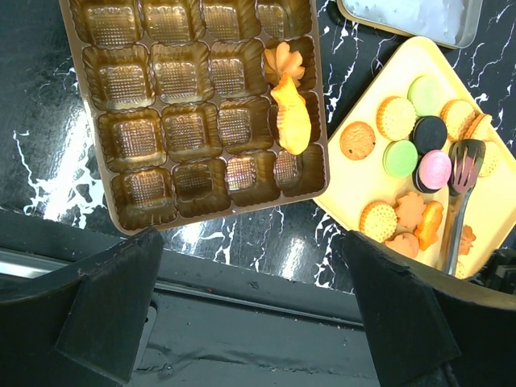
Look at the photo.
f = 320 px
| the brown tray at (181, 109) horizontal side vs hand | left |
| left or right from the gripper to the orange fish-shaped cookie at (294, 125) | right |
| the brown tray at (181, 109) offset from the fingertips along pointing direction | 14.8 centimetres |
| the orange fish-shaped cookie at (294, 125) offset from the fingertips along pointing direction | 12.1 centimetres |
